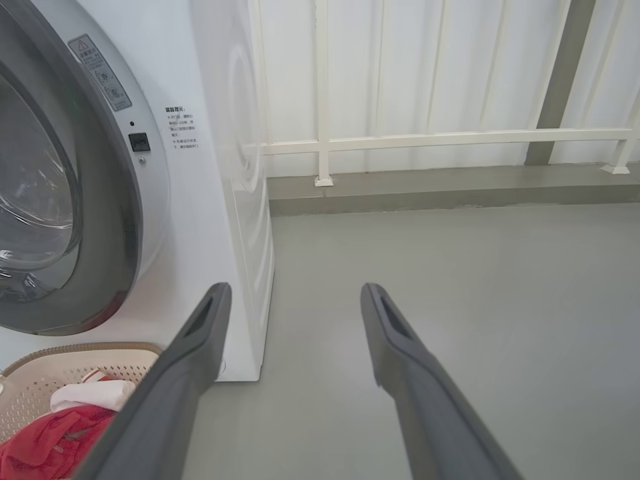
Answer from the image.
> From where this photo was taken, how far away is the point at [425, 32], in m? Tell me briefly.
Measured from the camera, the point at [425, 32] is 1.221 m away.
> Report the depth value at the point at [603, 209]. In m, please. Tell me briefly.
The point at [603, 209] has a depth from the camera of 1.249 m.
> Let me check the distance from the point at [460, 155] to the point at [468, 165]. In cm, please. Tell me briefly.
Measured in 3D, the distance from the point at [460, 155] to the point at [468, 165] is 5.9 cm.
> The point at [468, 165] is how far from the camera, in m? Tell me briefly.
Relative to the camera, the point at [468, 165] sits at a depth of 1.504 m.
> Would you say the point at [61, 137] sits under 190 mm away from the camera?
No.
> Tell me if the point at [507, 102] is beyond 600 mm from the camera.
Yes.
